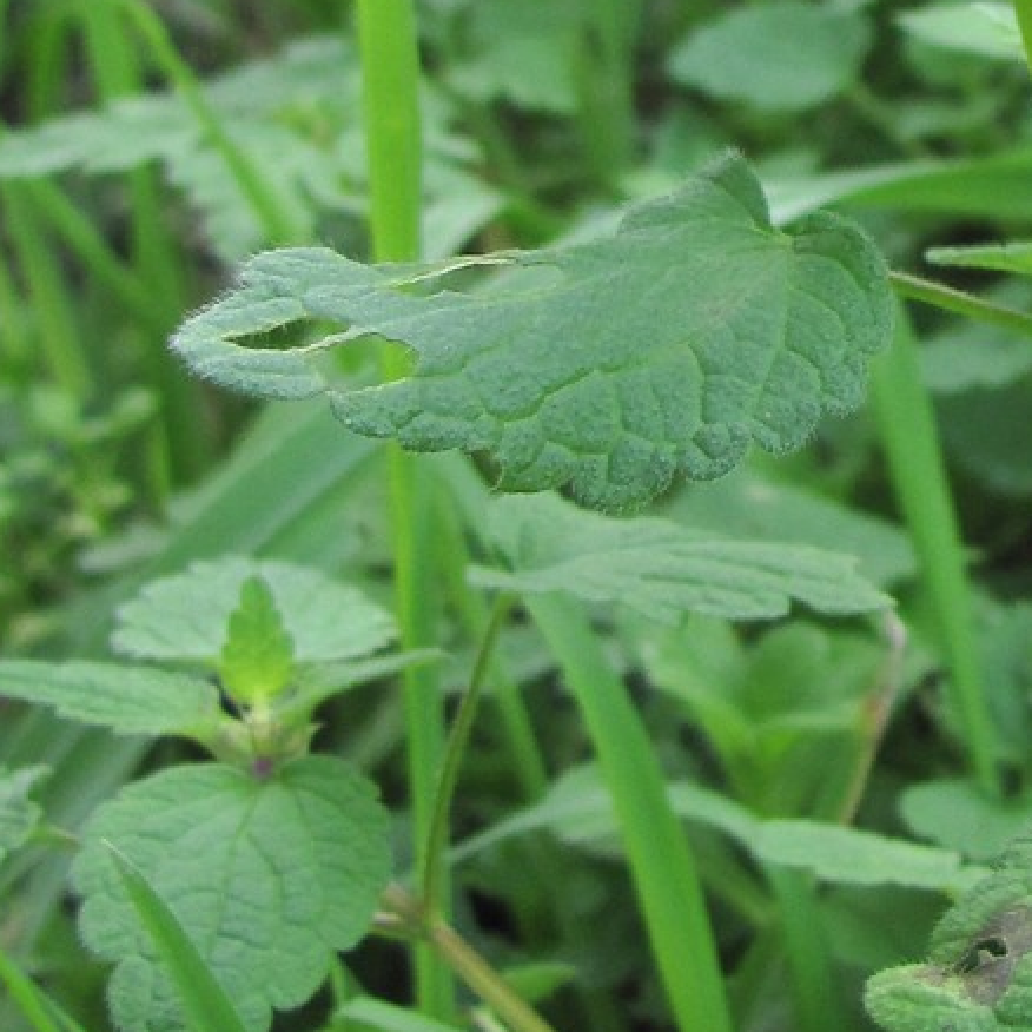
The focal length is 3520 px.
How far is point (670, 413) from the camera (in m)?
0.131
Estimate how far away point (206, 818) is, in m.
0.152
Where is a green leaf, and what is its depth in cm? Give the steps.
Position in the image: (585, 340)
Edges: (189, 359), (887, 328)
Size in pixels = √((887 − 189)² + (359 − 328)²) = 699 px
Physical size ≈ 2.7 cm
Distance = focal length × physical size / size in pixels = 3520 × 2.7 / 699 = 13.6 cm
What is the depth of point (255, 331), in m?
0.139
